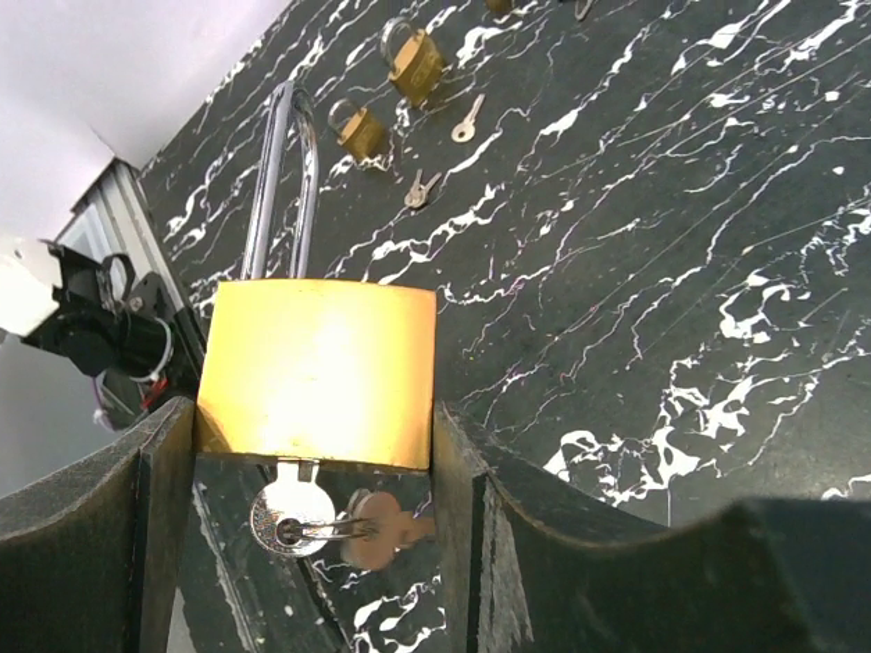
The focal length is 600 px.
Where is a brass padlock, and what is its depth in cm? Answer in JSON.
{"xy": [417, 63], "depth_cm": 49.2}
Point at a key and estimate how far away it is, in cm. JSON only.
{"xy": [466, 128], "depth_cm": 48.3}
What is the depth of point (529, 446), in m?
0.382
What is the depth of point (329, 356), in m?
0.142
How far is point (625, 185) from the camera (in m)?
0.397
